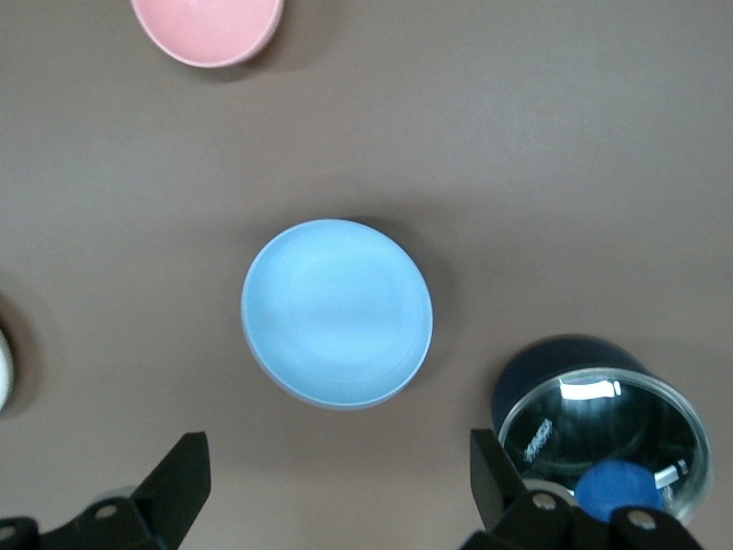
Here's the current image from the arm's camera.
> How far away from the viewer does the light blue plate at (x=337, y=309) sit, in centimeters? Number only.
47.7
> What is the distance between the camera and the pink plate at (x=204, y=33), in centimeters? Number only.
42.6
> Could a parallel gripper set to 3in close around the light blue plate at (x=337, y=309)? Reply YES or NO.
NO
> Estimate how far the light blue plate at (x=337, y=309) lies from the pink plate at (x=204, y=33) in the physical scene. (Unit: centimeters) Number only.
30.3
